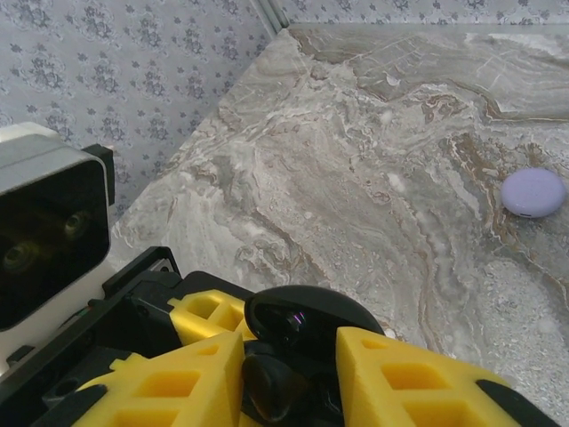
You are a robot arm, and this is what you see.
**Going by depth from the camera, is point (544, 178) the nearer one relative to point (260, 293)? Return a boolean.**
false

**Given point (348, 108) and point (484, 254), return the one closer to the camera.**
point (484, 254)

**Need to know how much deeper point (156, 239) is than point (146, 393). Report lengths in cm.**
about 49.8 cm

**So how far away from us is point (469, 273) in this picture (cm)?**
about 32.1 cm

